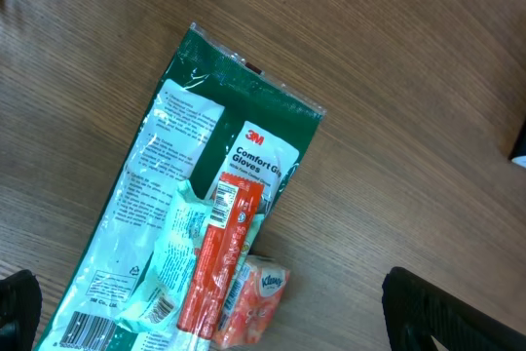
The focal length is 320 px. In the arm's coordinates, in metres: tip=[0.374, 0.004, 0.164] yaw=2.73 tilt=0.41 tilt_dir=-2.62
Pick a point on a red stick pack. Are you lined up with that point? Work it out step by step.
Red stick pack: at (239, 191)
Where the gripper would land: (165, 194)
Gap right in the image ≈ 0.049 m
Gap up in the image ≈ 0.005 m
Image right, in the arm's axes = (cos(yaw), sin(yaw)) = (cos(2.73), sin(2.73)) = (-0.916, 0.400)
Image up, in the arm's axes = (-sin(yaw), cos(yaw)) = (-0.400, -0.916)
Move = gap right · image right + gap up · image up = 0.049 · (-0.916, 0.400) + 0.005 · (-0.400, -0.916) = (-0.047, 0.015) m
New position = tip + move = (0.374, 0.004) + (-0.047, 0.015) = (0.327, 0.019) m
Length of the move = √((-0.047)² + 0.015²) = 0.049 m
Lined up (within 0.02 m)? 0.049 ≥ 0.02, so no
